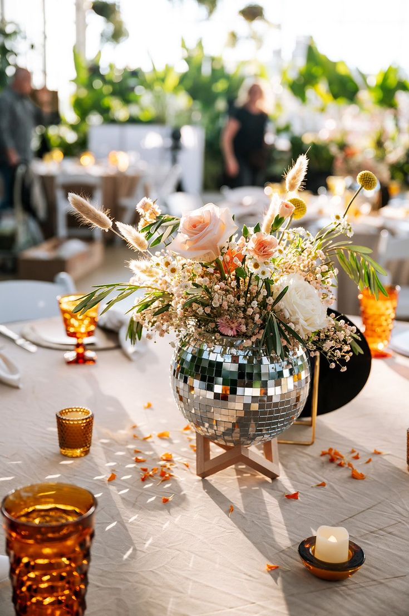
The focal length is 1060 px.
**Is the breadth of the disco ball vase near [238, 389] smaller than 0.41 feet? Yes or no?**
No.

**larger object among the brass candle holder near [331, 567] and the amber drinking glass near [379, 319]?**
The amber drinking glass.

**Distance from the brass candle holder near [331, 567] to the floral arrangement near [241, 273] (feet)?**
1.3 feet.

